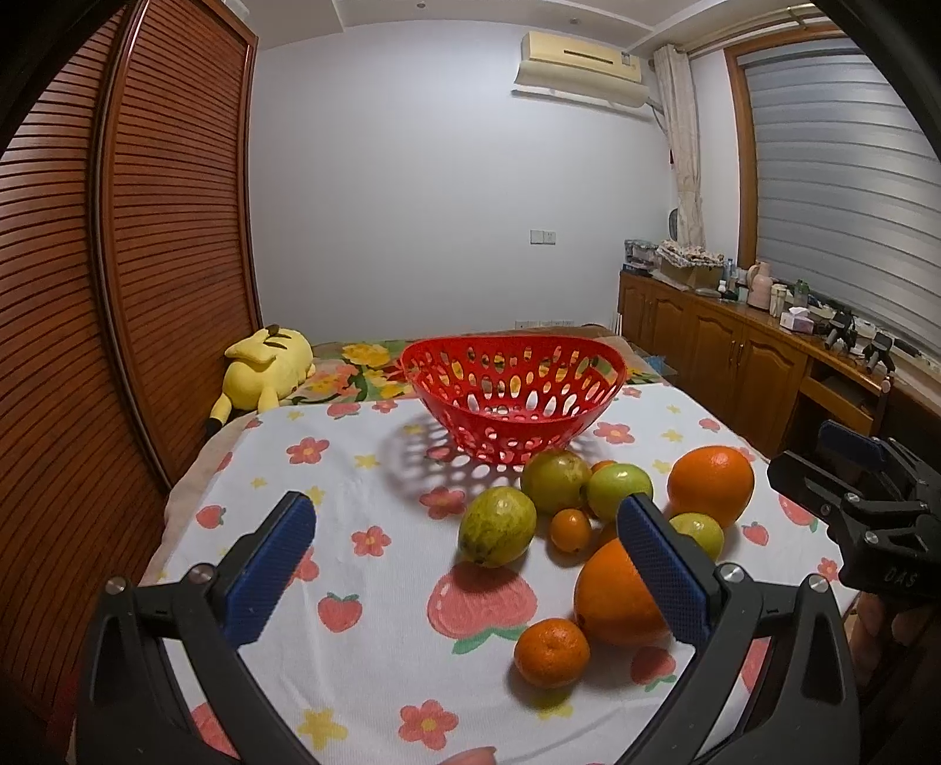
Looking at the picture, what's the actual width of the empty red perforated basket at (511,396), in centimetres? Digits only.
17.9
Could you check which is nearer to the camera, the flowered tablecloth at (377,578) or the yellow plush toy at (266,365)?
flowered tablecloth
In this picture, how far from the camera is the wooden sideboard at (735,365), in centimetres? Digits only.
130.5
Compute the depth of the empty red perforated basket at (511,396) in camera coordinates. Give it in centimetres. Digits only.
49.0
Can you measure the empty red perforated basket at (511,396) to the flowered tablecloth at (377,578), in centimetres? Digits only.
30.7
